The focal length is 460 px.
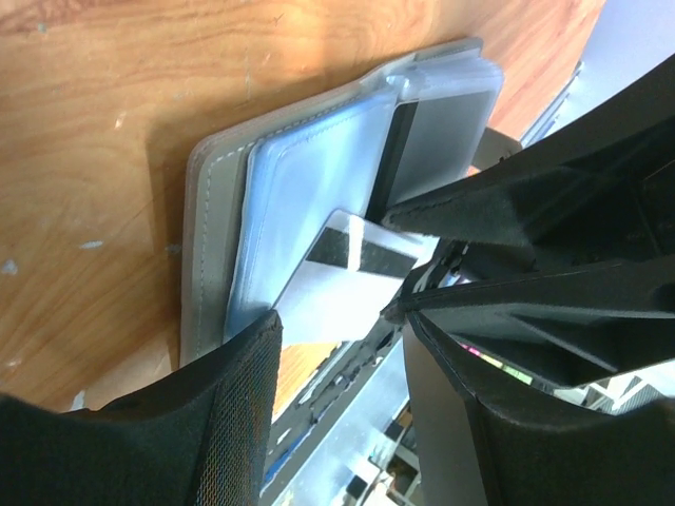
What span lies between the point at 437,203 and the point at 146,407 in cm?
12.1

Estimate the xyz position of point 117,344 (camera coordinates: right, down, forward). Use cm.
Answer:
(-5.1, 2.1, 10.5)

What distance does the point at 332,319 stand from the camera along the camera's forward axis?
0.18 metres

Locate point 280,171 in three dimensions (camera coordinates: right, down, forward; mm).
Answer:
(-13, -18, 103)

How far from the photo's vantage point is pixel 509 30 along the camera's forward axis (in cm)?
23.4

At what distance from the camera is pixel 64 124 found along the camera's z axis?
7.0cm

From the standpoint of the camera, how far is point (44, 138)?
0.226ft

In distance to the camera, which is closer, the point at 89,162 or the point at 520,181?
the point at 89,162

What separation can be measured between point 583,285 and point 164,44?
12.3 cm

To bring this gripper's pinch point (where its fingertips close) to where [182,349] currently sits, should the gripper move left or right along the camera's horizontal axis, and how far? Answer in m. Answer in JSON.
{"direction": "left", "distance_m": 0.041}

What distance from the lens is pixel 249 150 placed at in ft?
0.31

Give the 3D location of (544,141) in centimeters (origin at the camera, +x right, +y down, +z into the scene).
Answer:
(7.1, -3.8, 15.4)

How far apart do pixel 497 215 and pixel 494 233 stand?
0.01 metres

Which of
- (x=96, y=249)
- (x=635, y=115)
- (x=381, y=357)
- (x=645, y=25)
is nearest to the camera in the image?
(x=96, y=249)

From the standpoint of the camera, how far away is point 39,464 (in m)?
0.04

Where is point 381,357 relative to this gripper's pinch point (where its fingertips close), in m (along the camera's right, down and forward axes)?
(0.034, 0.063, 0.210)

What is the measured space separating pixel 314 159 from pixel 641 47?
54.1 cm

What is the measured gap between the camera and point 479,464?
0.06 meters

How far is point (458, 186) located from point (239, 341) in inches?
3.73

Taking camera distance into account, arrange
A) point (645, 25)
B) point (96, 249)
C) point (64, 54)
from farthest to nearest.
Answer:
point (645, 25), point (96, 249), point (64, 54)

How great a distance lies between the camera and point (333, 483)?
1.792 feet

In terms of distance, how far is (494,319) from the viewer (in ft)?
0.49

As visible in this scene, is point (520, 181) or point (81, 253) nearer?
point (81, 253)

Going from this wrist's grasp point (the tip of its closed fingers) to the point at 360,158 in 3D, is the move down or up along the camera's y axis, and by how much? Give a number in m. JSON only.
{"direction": "up", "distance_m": 0.048}

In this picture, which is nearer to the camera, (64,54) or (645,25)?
(64,54)

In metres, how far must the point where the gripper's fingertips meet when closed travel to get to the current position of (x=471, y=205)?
0.06
